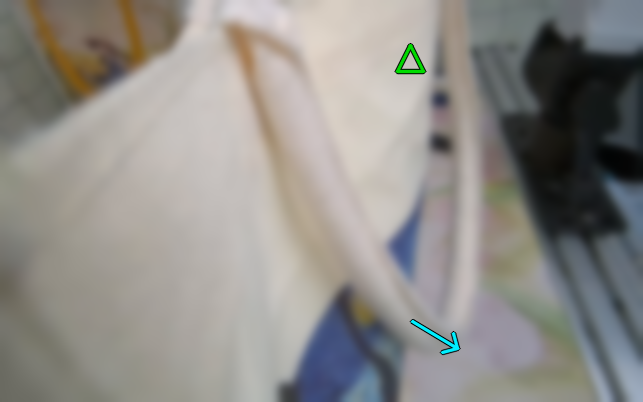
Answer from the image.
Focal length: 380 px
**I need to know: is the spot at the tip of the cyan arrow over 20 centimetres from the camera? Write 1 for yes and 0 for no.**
1

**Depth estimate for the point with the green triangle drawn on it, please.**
It's about 14.1 centimetres away.

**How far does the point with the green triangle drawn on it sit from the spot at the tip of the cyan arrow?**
Close to 27.9 centimetres.

